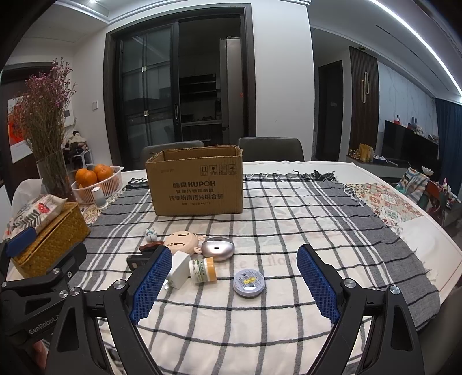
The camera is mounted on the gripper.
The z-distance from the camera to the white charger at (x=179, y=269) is 26 centimeters.
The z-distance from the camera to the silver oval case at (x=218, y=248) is 31 centimeters.
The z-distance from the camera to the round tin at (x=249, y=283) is 25 centimeters.
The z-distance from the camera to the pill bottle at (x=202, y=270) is 26 centimeters.
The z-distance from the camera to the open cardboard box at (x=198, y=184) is 41 centimeters.
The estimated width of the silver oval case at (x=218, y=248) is 6 centimeters.
